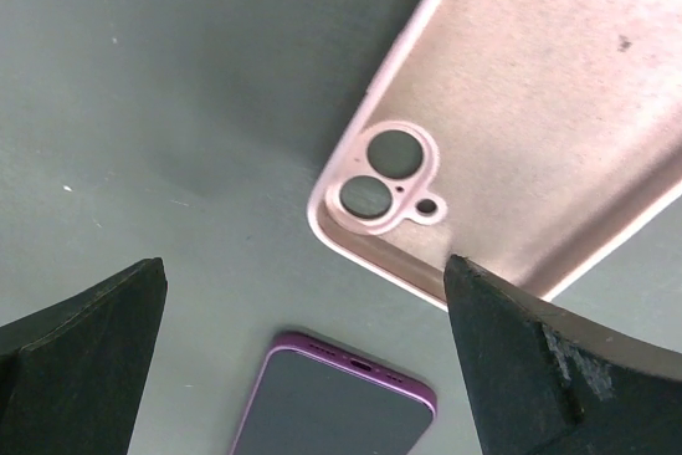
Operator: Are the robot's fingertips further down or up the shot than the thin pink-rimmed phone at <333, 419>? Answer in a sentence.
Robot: In the shot, the robot's fingertips appear further up.
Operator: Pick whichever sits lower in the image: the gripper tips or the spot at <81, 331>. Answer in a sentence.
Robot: The spot at <81, 331> is lower in the image.
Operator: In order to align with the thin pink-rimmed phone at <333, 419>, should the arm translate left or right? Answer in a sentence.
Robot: To line up with the thin pink-rimmed phone at <333, 419>, the gripper must shift right.
